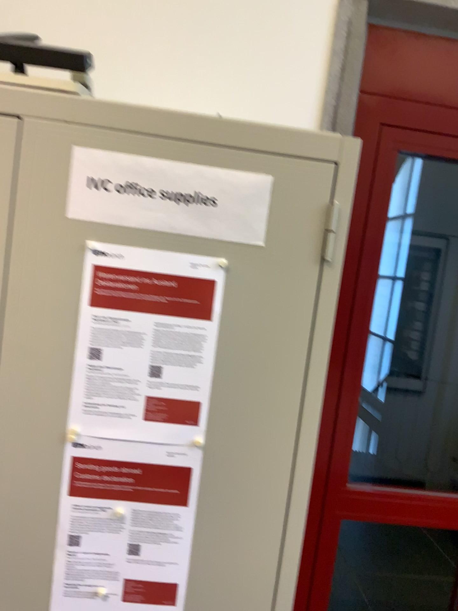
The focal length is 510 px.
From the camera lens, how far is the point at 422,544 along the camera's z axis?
10.9 ft

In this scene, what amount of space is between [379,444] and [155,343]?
4.36 metres

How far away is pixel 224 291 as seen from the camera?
2.56 ft

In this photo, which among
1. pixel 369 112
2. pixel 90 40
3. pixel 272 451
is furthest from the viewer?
pixel 369 112

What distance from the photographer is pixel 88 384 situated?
2.56 feet

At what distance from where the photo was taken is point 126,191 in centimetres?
76

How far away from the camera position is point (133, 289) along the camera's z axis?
30.2 inches

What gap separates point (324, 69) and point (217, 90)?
277mm

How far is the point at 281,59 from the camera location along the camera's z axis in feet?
4.19

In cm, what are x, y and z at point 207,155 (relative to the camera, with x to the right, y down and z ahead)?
(-3, -21, 76)

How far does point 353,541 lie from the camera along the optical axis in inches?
129

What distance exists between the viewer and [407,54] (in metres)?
1.37

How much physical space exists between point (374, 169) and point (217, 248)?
772 millimetres

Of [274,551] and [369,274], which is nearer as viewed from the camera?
[274,551]

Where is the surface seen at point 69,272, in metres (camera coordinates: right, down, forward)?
(-0.24, -0.04, 0.77)

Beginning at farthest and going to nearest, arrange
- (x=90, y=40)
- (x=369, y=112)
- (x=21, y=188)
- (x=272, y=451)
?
(x=369, y=112), (x=90, y=40), (x=272, y=451), (x=21, y=188)

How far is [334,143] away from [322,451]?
93 cm

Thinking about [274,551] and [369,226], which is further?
[369,226]

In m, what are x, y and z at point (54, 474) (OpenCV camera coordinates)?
(-0.27, 0.27, 0.79)

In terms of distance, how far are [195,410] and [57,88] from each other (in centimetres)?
55

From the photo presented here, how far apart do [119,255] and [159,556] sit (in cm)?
48

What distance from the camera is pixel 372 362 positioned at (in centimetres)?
433
